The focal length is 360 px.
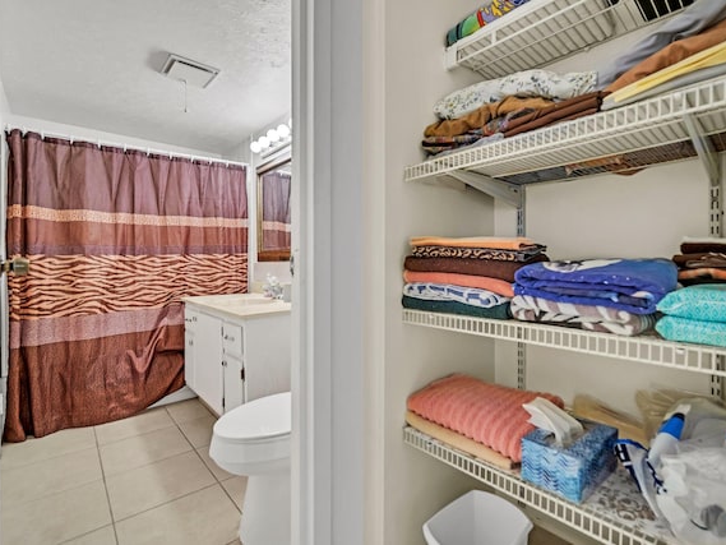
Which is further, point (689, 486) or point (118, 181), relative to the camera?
point (118, 181)

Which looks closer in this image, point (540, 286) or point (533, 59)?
point (540, 286)

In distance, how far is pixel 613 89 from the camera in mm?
659

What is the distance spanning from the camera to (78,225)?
2515 mm

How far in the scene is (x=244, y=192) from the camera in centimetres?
316

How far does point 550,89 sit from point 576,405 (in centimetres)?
83

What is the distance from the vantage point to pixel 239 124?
2.98 meters

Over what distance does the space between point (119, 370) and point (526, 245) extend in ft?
9.50

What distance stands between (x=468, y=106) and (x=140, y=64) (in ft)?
7.00

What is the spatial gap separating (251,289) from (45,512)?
1.87m

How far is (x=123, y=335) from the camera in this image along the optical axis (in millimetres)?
2660

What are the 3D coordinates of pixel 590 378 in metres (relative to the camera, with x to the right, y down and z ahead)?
(0.64, 0.30, 0.99)

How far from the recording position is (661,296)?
1.96 feet

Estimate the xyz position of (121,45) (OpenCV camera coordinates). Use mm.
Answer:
(-1294, -1221, 1962)

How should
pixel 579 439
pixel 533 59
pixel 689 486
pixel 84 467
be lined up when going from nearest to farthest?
pixel 689 486 < pixel 579 439 < pixel 533 59 < pixel 84 467

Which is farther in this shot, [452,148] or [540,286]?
[452,148]

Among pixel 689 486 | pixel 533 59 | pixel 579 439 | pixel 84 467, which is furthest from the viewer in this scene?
pixel 84 467

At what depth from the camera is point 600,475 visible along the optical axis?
2.36 feet

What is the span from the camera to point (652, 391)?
88 centimetres

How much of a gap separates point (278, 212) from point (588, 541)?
264 cm

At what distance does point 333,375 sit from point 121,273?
2428 mm

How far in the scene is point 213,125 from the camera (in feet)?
9.88

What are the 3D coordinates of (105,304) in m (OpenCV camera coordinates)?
(-1.83, 0.23, 2.60)
